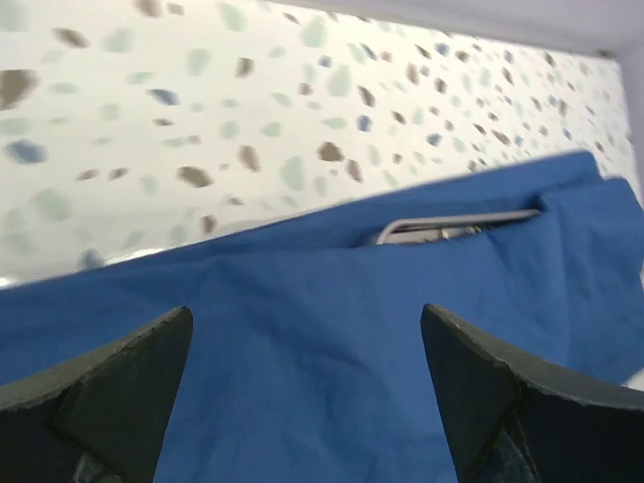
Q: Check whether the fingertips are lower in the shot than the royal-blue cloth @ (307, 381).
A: No.
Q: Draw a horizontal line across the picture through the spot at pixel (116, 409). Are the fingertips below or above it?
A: Above.
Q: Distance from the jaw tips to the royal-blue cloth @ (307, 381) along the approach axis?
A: 0.6 in.
